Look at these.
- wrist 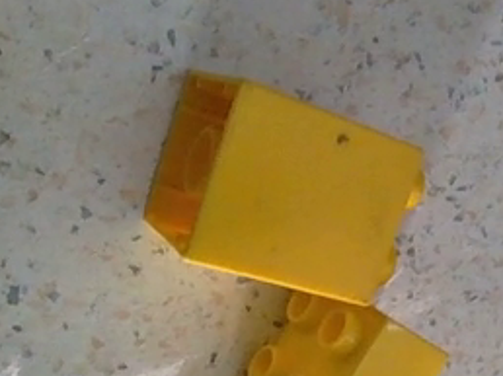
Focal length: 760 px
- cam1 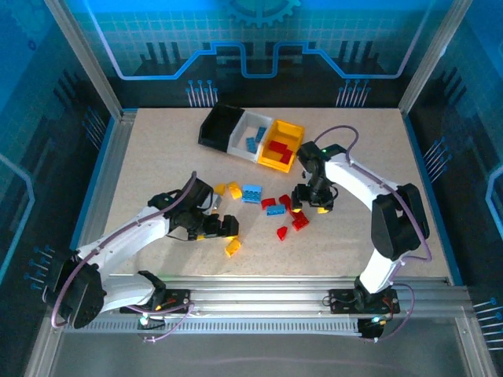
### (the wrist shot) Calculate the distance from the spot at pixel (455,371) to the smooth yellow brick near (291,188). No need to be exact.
0.09 metres

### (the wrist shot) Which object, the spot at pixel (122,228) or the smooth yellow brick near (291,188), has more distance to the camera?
the spot at pixel (122,228)

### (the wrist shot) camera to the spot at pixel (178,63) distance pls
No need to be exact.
0.15 metres

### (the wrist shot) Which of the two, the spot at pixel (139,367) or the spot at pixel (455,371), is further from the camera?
the spot at pixel (455,371)

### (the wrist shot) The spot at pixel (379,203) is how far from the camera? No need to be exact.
0.14 metres

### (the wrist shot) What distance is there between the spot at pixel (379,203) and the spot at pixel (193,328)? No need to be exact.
0.05 metres

